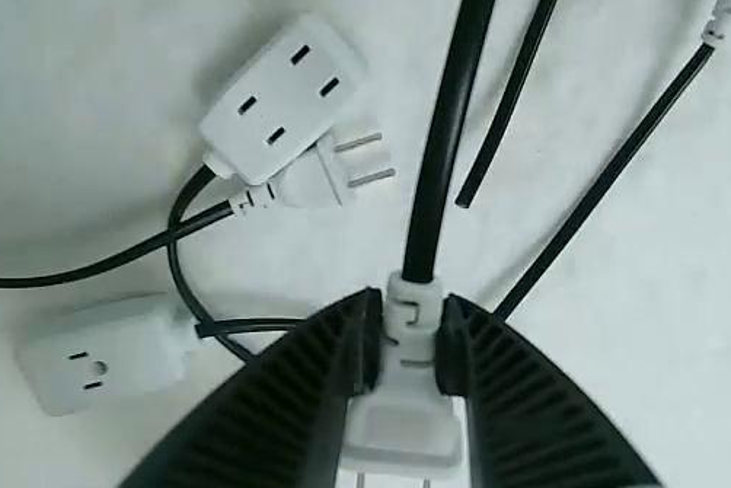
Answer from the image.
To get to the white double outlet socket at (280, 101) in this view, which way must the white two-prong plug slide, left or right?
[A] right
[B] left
[B]
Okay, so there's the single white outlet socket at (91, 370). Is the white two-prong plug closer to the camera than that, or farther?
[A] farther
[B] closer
[B]
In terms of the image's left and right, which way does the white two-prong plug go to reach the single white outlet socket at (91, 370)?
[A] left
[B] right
[A]
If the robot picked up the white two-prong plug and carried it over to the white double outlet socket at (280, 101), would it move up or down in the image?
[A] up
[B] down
[A]
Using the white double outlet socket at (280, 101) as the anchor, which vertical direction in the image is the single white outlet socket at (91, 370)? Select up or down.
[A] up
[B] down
[B]
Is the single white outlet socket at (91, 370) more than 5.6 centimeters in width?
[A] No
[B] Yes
[A]
